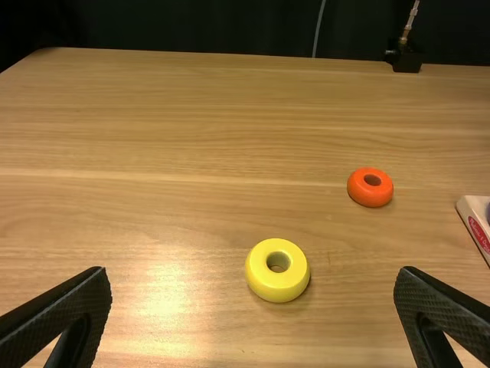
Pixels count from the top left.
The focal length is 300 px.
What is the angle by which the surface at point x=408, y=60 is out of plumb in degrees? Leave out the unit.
4
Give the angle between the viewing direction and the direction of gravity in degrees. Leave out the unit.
47
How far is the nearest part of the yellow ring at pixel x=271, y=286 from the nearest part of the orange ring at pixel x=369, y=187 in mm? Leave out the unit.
93
